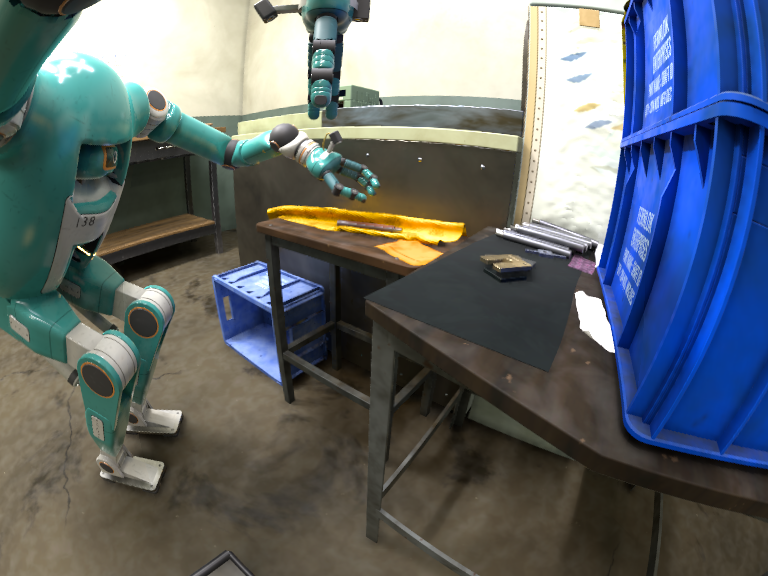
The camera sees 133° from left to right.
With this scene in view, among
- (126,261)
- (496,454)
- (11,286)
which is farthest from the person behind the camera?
(126,261)

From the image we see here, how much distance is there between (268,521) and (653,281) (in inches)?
32.54

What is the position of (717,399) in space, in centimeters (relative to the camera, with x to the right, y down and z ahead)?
(21.7, 7.3, 12.8)

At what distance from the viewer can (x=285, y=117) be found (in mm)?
999

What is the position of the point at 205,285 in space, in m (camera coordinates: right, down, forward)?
(-1.021, -0.014, 1.712)

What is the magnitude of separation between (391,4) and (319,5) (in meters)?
1.861

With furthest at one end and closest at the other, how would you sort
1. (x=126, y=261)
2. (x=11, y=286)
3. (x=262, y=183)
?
(x=126, y=261), (x=262, y=183), (x=11, y=286)

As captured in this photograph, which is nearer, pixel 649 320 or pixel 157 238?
pixel 649 320

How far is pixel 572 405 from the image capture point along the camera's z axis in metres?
0.203

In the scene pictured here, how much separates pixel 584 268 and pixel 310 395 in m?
0.870

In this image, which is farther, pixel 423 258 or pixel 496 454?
pixel 496 454

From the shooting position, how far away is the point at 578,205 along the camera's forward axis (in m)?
0.598

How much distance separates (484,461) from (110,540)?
1000 mm

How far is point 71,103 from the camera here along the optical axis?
0.285m

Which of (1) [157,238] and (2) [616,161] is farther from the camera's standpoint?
(1) [157,238]

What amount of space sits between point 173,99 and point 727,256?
298.3 cm

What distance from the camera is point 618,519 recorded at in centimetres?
55.9

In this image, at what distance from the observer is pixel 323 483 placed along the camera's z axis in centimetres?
71.9

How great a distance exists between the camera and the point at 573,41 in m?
0.470

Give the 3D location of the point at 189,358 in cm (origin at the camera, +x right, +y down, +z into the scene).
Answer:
(-75.4, 27.3, 111.5)

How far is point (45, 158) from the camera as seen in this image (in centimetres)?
27.9

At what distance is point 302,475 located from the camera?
0.735 metres

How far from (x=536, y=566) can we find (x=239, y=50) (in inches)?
141.56
